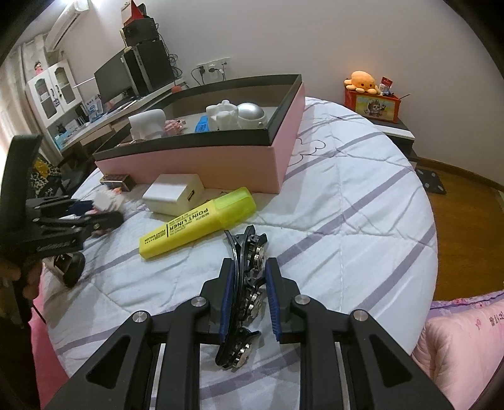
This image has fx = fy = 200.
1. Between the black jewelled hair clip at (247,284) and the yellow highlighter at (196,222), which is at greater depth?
yellow highlighter
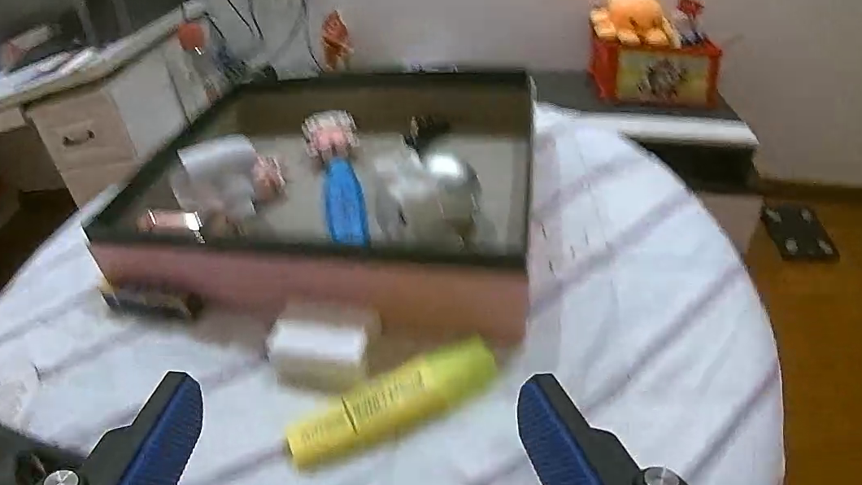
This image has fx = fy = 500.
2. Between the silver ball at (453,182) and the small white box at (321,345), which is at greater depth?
silver ball
